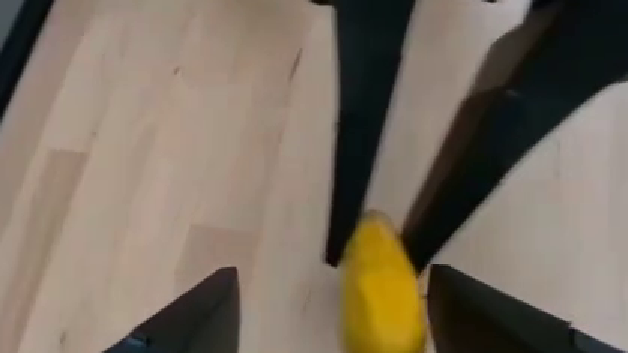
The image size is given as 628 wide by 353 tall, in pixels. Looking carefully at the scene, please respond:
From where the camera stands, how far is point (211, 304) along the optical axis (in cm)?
8.4

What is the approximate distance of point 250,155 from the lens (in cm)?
32.5

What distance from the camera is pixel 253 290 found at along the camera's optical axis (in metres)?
0.29

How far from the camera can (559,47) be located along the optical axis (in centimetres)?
10.2

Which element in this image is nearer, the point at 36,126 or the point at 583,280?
the point at 583,280

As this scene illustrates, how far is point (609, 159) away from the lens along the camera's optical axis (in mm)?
285

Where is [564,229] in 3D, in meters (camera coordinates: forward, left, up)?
(0.273, -0.135, -0.029)

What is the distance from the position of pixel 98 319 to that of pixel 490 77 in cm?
27.2

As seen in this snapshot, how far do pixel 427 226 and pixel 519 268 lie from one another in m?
0.18

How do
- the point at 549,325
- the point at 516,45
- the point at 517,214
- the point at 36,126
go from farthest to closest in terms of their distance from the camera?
the point at 36,126, the point at 517,214, the point at 516,45, the point at 549,325

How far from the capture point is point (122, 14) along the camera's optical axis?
40.3cm

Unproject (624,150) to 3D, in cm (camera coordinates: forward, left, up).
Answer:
(28.6, -17.2, 1.4)

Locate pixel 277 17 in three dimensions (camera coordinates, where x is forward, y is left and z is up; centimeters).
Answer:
(37.1, 2.8, 11.7)

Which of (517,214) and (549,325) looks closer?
(549,325)

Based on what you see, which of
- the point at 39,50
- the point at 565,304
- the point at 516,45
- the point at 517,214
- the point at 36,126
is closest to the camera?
the point at 516,45

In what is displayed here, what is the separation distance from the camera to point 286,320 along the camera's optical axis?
0.902ft

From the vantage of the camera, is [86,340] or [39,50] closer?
[86,340]

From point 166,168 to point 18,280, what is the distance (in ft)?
0.41

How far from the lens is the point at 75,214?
329 millimetres

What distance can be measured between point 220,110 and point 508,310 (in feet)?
0.94

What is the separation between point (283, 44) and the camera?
360 millimetres

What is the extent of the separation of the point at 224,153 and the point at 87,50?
16.4 centimetres
